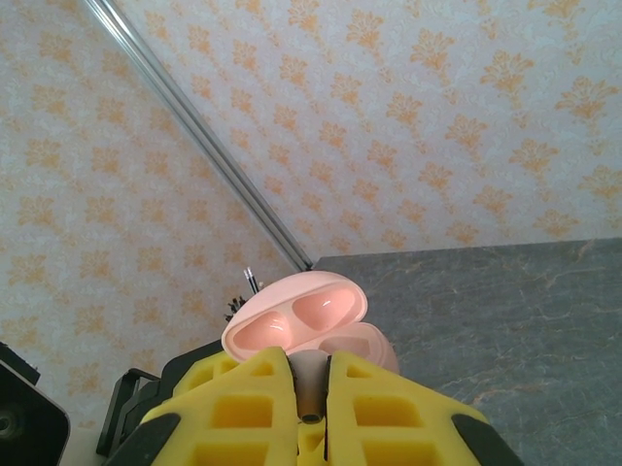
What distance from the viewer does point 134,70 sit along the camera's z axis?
735 millimetres

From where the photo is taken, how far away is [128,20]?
0.709m

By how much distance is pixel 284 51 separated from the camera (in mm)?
595

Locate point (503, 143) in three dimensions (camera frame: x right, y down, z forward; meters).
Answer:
(0.263, -0.121, 0.525)

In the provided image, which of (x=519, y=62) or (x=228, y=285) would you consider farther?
(x=228, y=285)

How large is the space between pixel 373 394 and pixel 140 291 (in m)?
0.721

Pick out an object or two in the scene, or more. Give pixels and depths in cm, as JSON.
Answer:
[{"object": "open lid", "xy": [297, 315], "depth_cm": 12.0}, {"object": "earbud", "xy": [312, 383], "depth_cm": 8.4}]

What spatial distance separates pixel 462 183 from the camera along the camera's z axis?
1.971 feet

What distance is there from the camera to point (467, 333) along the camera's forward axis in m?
0.551

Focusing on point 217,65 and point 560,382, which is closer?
point 560,382

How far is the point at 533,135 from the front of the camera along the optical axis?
49.8cm

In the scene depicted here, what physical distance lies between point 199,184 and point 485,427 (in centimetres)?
81.0

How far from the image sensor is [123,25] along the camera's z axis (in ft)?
2.317

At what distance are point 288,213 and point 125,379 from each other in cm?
73.3

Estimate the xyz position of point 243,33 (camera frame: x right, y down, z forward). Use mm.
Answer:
(-115, -316, 607)

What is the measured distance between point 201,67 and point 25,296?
0.484 m

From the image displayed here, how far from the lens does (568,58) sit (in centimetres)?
42.3

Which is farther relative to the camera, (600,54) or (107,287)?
(107,287)
